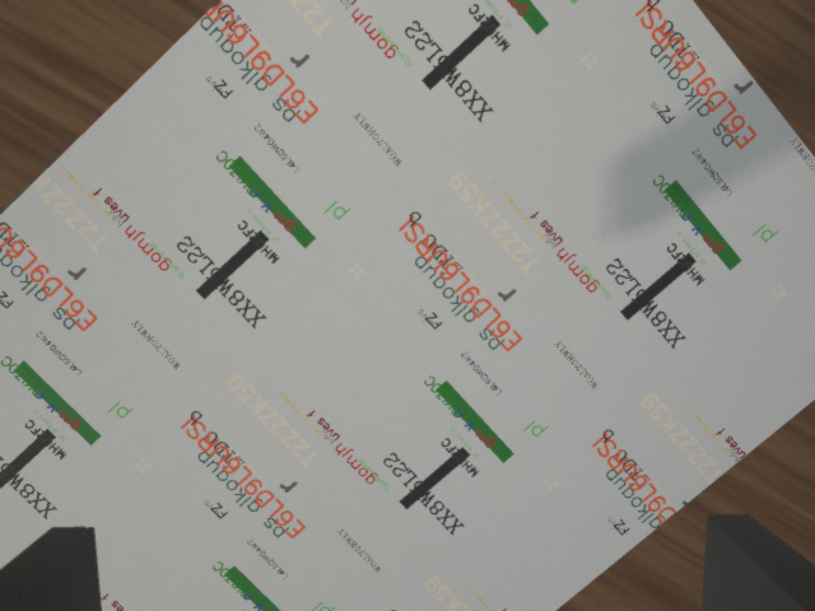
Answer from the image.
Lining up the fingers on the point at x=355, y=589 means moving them 1.5 cm left and 5.9 cm down.
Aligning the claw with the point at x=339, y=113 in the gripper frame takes 1.8 cm left and 9.2 cm up.
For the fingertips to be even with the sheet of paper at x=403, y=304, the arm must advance 8.8 cm.
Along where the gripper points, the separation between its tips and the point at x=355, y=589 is 8.8 cm.
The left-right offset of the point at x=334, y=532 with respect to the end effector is 2.2 cm left.
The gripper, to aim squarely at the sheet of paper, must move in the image up.
